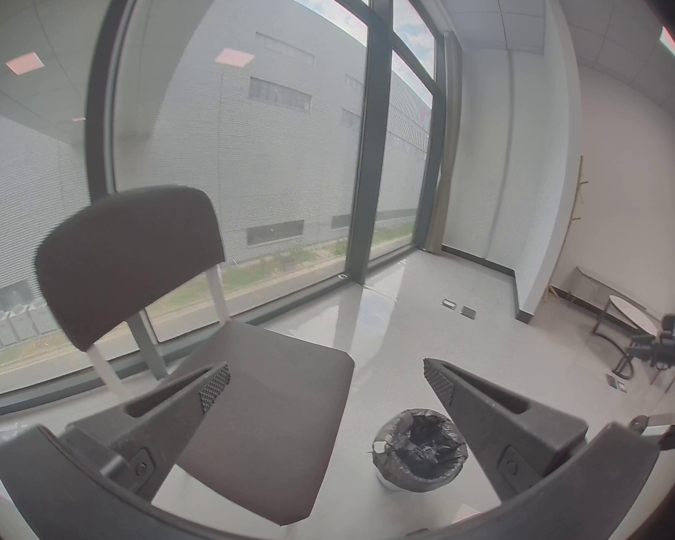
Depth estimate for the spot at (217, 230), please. 45.4cm
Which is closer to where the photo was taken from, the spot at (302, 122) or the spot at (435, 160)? the spot at (302, 122)
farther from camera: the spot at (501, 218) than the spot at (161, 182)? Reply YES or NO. YES
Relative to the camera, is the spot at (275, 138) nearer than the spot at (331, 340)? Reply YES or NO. YES
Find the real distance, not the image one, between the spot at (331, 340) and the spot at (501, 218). 262.7cm
